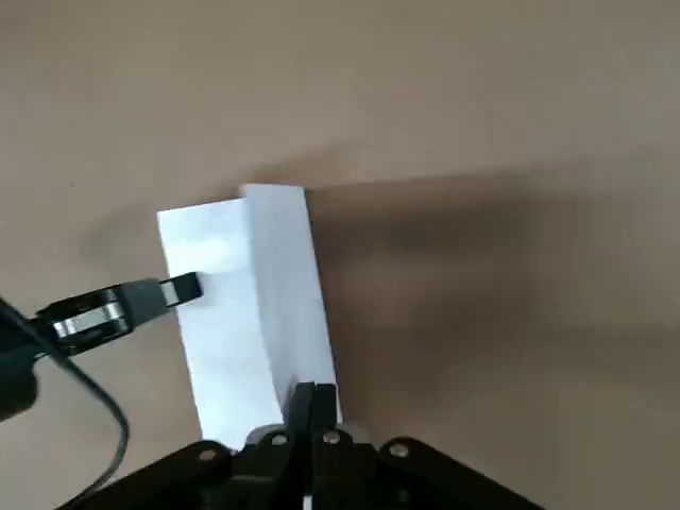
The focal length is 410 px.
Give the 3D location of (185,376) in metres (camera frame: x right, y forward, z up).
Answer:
(-0.143, 0.375, -0.110)

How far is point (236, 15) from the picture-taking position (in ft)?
0.885

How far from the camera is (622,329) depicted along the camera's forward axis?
0.187m

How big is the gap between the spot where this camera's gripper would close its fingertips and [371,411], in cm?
12.8

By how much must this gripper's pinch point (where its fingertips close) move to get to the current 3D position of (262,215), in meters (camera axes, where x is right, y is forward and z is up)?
(-0.029, 0.042, 0.075)

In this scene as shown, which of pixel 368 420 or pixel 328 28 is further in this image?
pixel 368 420

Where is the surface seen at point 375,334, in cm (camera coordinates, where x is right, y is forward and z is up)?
(2.1, 25.8, -4.8)

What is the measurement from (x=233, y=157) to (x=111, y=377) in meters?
0.306

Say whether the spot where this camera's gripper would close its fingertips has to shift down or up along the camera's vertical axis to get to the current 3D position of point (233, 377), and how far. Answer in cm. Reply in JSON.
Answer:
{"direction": "down", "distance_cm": 4.5}

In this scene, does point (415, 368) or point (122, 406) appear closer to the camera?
point (415, 368)

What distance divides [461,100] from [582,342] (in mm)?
132

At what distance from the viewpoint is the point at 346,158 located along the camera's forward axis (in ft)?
0.806

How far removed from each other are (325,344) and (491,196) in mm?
135

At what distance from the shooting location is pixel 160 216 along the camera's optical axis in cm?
34.2

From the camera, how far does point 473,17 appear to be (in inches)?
7.69

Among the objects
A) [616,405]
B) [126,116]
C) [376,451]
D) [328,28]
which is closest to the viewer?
[376,451]

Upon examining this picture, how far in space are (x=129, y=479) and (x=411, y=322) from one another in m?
0.176

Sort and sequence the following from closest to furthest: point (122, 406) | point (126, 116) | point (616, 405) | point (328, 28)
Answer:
point (616, 405), point (328, 28), point (126, 116), point (122, 406)

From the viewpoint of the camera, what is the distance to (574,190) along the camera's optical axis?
7.36 inches

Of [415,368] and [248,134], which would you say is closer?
[415,368]

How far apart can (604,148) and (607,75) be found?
30 millimetres

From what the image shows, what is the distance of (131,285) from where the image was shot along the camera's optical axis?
0.264m

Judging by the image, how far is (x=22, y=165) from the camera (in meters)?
0.454

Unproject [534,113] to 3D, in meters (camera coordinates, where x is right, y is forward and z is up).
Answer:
(0.090, 0.190, 0.067)

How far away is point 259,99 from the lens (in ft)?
0.893

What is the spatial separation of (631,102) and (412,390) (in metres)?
0.185

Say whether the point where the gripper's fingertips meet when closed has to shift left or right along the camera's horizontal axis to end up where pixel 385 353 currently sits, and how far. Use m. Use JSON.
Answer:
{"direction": "right", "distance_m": 0.036}
